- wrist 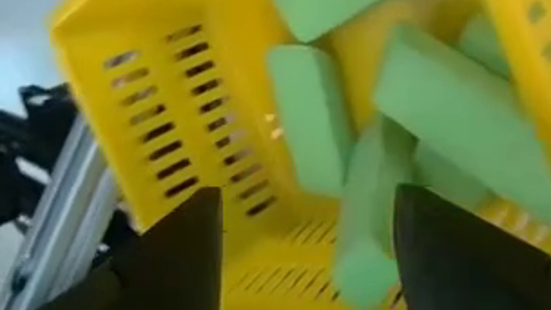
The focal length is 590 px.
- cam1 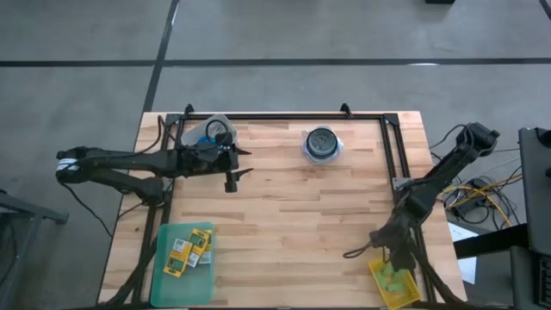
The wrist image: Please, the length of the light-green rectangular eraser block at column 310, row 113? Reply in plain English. End to end, the light-green rectangular eraser block at column 310, row 113 spans about 51 mm.
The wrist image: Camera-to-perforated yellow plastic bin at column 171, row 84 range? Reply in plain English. From the lens, the perforated yellow plastic bin at column 171, row 84 is about 211 mm away.
